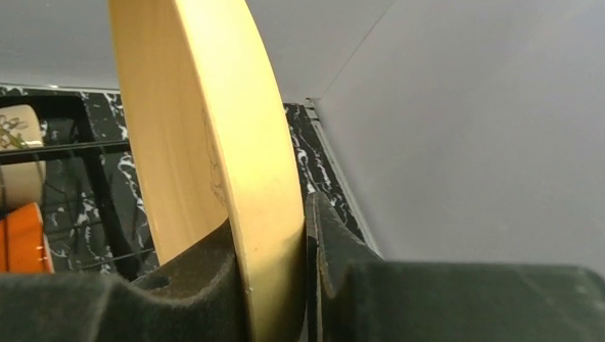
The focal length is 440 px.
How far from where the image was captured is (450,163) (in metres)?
0.718

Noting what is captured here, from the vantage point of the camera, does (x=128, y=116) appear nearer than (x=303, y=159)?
Yes

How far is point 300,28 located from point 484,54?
0.999ft

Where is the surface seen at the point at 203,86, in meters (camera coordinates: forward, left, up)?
(0.087, 0.019, 0.017)

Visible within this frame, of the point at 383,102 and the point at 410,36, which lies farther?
the point at 383,102

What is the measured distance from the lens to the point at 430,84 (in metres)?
0.737

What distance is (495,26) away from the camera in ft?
2.116

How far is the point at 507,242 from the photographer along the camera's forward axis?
65.1 centimetres

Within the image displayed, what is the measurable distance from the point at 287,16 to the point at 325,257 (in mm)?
691

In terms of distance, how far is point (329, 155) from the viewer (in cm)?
88.5

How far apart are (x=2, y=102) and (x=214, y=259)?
0.564 m

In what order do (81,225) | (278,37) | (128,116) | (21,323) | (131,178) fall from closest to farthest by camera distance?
(21,323), (128,116), (81,225), (131,178), (278,37)

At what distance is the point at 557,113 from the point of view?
58.4 centimetres

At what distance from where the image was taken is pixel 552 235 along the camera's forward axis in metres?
0.601

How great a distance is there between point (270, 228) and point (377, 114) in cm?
76.4

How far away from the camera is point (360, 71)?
0.865m

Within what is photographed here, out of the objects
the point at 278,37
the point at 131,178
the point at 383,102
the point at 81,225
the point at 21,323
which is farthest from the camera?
the point at 383,102

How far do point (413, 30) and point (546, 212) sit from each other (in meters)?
0.369

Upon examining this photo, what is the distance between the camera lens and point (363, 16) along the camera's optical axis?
2.603 feet

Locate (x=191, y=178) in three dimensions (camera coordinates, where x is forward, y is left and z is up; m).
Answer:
(0.225, 0.056, -0.003)

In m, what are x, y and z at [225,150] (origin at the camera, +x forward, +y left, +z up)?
(0.087, 0.015, 0.004)

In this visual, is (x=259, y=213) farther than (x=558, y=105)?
No

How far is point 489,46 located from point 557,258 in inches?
12.53
